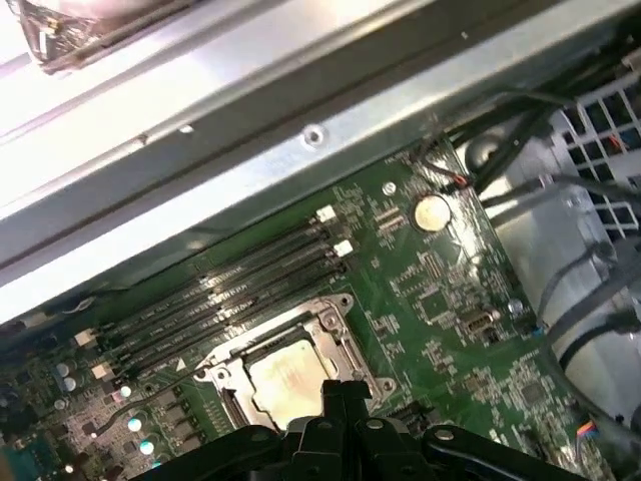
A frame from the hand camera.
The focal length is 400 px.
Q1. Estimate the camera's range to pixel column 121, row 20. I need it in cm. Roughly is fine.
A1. 24 centimeters.

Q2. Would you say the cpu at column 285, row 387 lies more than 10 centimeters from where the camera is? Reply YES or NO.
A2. YES.

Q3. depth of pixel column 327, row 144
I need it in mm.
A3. 81 millimeters.

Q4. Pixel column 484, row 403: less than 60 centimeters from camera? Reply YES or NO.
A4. YES.

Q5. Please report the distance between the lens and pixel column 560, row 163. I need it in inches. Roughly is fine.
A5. 10 inches.

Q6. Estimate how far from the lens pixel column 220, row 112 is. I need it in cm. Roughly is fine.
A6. 8 centimeters.

